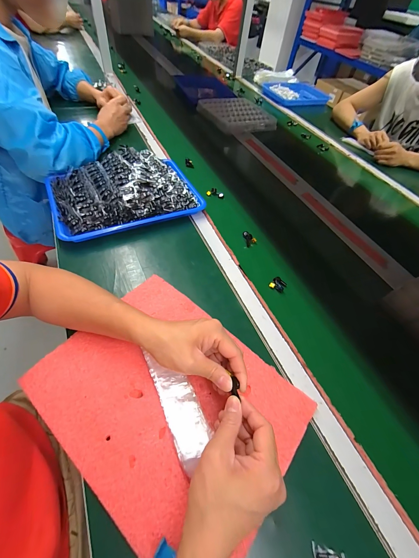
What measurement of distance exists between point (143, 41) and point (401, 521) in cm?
272.4

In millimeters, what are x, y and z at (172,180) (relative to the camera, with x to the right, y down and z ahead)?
(-88, -237, 561)

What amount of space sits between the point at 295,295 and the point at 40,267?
476 mm

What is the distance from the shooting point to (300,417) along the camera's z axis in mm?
339

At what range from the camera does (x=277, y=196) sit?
4.781 ft

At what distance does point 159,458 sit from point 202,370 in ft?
0.415

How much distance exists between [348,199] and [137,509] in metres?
1.370

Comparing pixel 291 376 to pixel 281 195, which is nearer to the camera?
pixel 291 376

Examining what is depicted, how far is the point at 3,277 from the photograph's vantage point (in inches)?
11.78

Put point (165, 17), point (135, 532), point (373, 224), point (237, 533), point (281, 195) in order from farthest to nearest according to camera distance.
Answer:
point (165, 17) > point (281, 195) > point (373, 224) > point (135, 532) > point (237, 533)

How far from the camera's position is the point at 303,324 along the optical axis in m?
0.513

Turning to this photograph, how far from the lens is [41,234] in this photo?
2.718 ft

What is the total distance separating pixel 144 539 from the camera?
0.251 meters

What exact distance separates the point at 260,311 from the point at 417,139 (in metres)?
1.101

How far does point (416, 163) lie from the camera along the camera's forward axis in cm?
85.9

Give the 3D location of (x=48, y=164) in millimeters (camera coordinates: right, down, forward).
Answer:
(-381, -271, 553)

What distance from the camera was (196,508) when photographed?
21.4 cm

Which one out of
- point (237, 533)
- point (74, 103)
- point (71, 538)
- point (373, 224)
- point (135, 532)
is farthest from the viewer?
point (373, 224)

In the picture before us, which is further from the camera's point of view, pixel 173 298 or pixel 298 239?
pixel 298 239

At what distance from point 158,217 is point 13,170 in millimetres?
508

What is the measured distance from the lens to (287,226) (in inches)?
57.91

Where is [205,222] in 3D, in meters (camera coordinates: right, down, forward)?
(-0.010, -0.142, 0.587)

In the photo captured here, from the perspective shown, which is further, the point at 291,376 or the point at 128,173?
the point at 128,173
